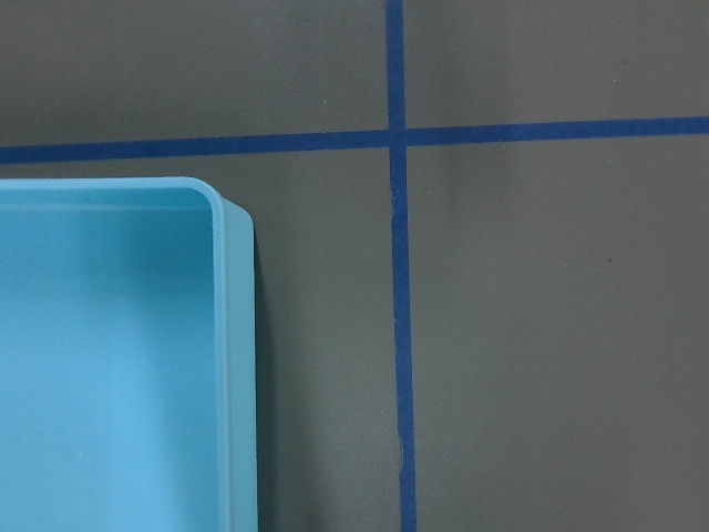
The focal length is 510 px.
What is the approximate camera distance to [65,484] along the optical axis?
323 mm

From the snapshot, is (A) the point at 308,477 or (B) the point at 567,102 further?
(A) the point at 308,477

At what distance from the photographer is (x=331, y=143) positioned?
0.31 meters

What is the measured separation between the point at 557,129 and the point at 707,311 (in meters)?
0.15

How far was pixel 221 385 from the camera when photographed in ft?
0.72

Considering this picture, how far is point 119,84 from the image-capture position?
30.8cm

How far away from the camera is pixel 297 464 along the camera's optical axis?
1.070 ft

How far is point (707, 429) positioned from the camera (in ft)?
1.06

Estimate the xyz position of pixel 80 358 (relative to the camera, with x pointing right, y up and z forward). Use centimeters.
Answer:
(-17.1, -5.9, 31.8)

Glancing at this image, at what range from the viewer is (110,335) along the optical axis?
31.7 cm

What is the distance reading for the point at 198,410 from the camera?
12.58 inches

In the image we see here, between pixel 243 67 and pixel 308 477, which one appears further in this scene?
pixel 308 477

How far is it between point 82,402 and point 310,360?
14.5 cm

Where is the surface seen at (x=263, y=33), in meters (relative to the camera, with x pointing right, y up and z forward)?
(-0.055, 0.137, 0.305)

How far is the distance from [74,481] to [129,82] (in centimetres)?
25.1

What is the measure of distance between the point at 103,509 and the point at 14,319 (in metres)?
0.13

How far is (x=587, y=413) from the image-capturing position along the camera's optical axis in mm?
322

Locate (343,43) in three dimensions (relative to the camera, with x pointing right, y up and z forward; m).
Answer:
(-0.006, 0.132, 0.305)

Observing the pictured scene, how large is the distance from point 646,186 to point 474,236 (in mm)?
108

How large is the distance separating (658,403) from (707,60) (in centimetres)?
21.2
